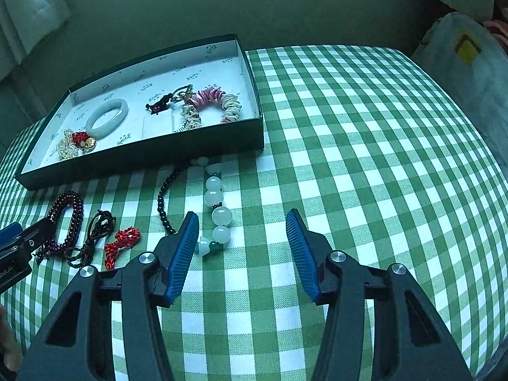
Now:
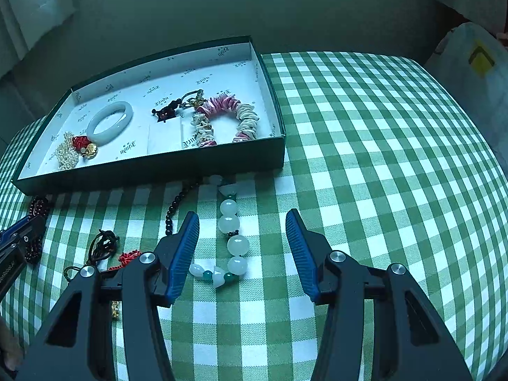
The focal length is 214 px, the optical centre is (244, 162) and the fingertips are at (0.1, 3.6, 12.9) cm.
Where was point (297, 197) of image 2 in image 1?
[277, 174]
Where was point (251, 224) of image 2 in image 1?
[235, 198]
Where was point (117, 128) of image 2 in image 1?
[113, 123]
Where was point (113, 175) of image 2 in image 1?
[111, 163]
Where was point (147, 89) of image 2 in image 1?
[141, 87]
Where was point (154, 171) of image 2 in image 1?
[147, 156]
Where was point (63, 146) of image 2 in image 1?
[63, 141]
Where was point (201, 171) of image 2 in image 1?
[190, 154]
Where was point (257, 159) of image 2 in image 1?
[239, 140]
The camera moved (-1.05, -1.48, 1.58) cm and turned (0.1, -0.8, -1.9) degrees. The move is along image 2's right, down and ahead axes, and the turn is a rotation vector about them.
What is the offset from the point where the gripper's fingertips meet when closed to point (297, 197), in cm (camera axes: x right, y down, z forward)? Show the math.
Same point in image 1: (277, 174)
Lens distortion: too large to triangulate
Estimated depth ~ 14.6 cm
Right of the camera = (x - centre x) * depth / focal length = (297 - 244) * 14.6 / 214 = 3.6 cm
Down from the camera = (y - centre y) * depth / focal length = (197 - 162) * 14.6 / 214 = 2.4 cm
Offset = (right, down, depth) - fingertips = (3.6, 2.4, 14.6) - (0.1, 3.6, 12.9) = (3.5, -1.2, 1.7) cm
Between the fingers? no
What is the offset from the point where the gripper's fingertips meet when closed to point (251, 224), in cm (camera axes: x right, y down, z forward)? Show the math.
Same point in image 1: (235, 198)
Lens distortion: small
Without the rotation = (235, 198) rotated by (-0.1, 0.8, 1.9) degrees = (237, 198)
Disparity in y = 198 - 224 = -26 px
Pixels from centre = 198 - 162 = 36 px
Depth = (focal length * move down - pixels from centre * move ahead) / disparity = (214 * (-1.48) - 36 * 1.58) / (-26) = (-316.72 - 56.88) / (-26) = -373.6 / (-26) = 14.4 cm
Right of the camera = (x - centre x) * depth / focal length = (251 - 244) * 14.4 / 214 = 0.5 cm
Down from the camera = (y - centre y) * depth / focal length = (224 - 162) * 14.4 / 214 = 4.2 cm
Offset = (right, down, depth) - fingertips = (0.5, 4.2, 14.4) - (0.1, 3.6, 12.9) = (0.4, 0.6, 1.5) cm
Between the fingers? maybe
